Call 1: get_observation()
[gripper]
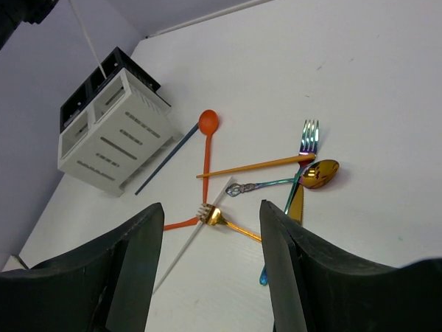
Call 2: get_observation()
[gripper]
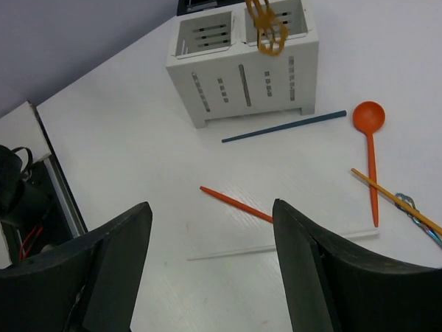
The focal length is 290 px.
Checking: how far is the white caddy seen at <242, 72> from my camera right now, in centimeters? 37.1
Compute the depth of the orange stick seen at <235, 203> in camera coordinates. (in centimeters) 38.9
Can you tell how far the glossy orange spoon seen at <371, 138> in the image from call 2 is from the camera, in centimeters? 38.7
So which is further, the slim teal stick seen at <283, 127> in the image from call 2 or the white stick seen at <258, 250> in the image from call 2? slim teal stick
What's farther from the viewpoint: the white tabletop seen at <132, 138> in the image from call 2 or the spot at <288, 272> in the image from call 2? white tabletop seen at <132, 138> in the image from call 2
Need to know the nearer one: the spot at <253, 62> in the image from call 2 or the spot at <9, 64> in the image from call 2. spot at <253, 62> in the image from call 2
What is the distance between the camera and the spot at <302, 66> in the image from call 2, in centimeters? 36.0
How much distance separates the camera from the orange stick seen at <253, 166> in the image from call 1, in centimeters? 40.8
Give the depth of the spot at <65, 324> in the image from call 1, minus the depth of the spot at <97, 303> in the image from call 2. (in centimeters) -2.5
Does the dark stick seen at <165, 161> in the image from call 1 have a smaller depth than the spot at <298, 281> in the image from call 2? No.
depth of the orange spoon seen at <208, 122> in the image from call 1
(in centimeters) 49.3
